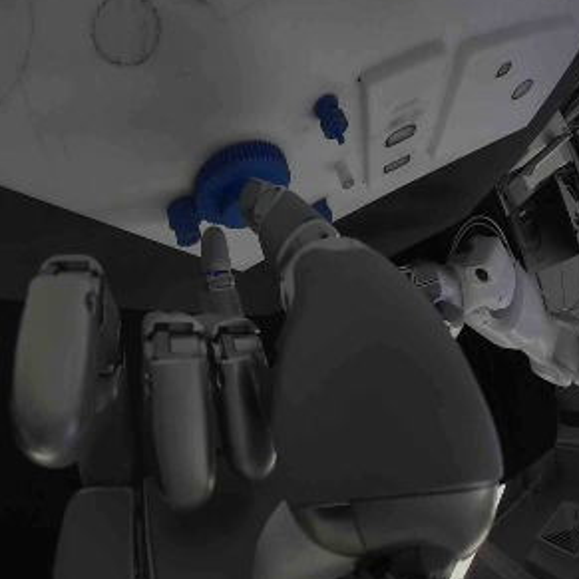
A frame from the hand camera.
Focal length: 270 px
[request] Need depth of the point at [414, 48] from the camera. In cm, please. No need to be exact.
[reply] 11 cm
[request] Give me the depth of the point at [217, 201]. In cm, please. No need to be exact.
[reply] 15 cm
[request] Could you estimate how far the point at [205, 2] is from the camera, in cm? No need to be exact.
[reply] 7 cm
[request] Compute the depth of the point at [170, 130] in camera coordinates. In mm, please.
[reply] 106 mm
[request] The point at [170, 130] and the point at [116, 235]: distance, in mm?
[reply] 86 mm
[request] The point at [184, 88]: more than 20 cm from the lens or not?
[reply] no
